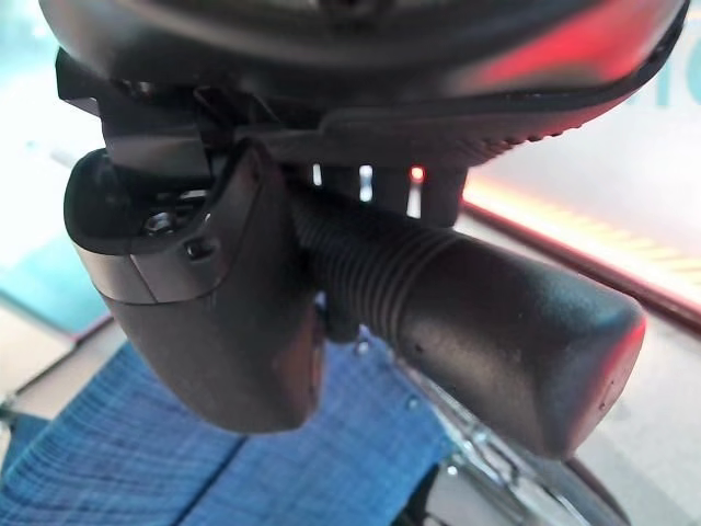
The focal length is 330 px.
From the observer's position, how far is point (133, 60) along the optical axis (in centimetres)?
5.0

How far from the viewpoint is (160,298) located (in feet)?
0.199

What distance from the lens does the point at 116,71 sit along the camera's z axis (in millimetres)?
52

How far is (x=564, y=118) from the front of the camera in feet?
0.199

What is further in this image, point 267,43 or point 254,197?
point 254,197

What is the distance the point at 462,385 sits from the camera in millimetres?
69

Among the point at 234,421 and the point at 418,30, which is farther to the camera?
the point at 234,421

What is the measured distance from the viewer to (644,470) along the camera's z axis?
0.490 meters

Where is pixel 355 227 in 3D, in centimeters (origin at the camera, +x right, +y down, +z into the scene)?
(0.1, -1.3, 9.1)

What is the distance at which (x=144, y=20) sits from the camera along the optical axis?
4.5 cm

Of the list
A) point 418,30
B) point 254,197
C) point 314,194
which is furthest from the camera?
point 314,194

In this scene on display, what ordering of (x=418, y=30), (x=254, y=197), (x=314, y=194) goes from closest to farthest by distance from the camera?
(x=418, y=30) < (x=254, y=197) < (x=314, y=194)

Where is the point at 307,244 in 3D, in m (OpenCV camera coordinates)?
(-0.012, -0.008, 0.095)

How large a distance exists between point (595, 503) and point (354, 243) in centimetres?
30.6

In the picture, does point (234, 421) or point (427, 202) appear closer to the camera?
point (234, 421)

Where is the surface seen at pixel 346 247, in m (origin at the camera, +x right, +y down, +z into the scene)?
(-0.001, -0.007, 0.089)

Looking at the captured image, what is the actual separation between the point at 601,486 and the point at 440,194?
0.297 meters

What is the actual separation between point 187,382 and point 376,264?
0.051m

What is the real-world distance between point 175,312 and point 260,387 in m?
0.027

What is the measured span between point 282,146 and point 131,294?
0.144 ft

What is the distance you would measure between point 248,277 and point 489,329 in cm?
5.0

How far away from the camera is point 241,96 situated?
0.061 metres

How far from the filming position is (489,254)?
0.076 metres
